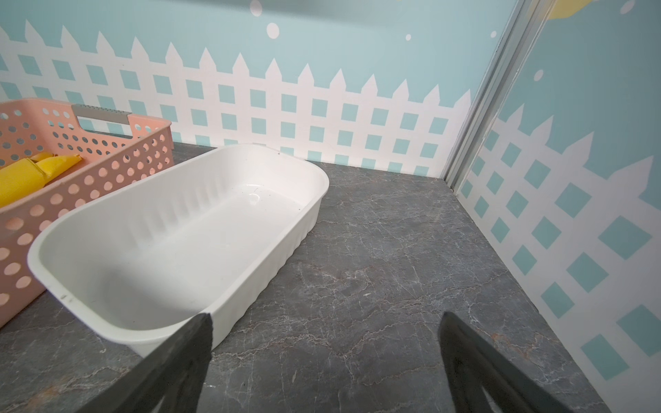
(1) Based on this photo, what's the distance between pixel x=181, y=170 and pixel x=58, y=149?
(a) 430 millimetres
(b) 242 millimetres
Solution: b
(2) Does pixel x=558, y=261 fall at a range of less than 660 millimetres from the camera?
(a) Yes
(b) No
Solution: a
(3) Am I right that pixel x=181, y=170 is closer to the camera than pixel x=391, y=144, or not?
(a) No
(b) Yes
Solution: b
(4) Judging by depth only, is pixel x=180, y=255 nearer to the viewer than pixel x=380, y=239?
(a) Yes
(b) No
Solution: a
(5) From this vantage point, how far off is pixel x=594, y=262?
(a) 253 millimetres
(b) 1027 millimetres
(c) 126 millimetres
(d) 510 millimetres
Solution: a
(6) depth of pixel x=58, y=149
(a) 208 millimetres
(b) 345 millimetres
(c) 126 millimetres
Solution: b
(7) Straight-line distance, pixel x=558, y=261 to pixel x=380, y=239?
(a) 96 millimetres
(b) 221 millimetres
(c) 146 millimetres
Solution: b
